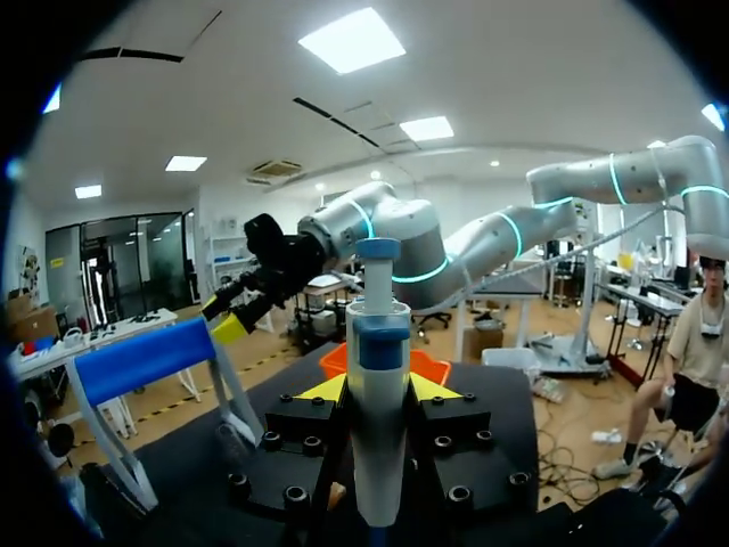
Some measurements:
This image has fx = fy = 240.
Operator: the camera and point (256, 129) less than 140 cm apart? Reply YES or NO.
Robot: NO.
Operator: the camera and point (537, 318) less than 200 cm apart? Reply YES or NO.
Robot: NO.
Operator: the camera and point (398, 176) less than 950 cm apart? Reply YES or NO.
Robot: YES.
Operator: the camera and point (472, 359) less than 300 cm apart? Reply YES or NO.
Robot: YES.
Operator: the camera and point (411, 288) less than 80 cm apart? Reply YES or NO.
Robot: YES.
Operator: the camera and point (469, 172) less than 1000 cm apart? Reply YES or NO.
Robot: YES.
